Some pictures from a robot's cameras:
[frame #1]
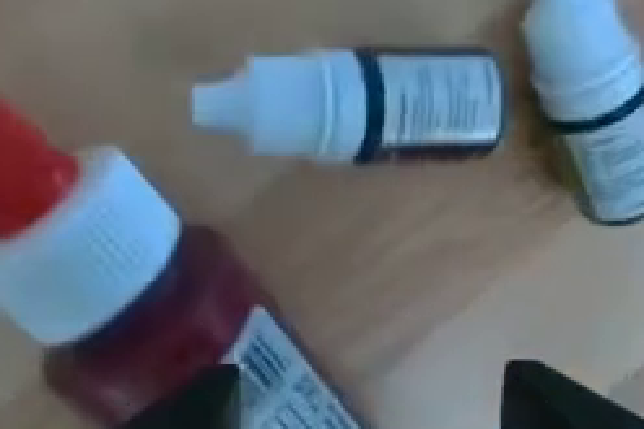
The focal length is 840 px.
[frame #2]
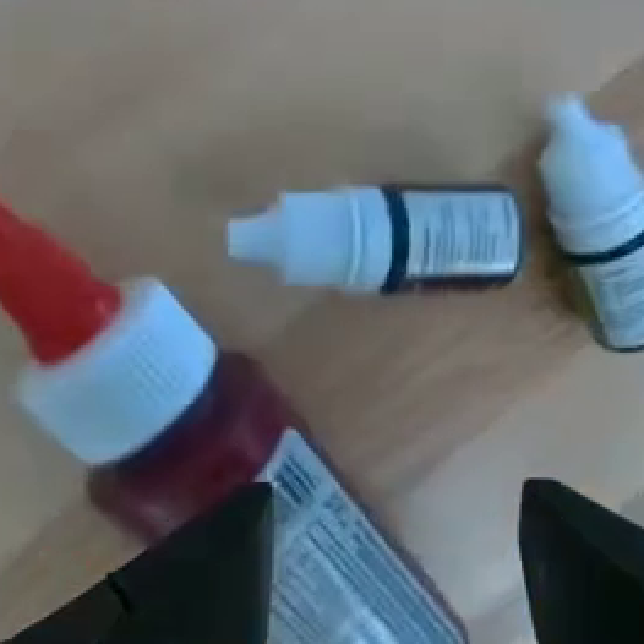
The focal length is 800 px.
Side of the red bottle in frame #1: left.
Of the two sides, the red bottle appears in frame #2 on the left.
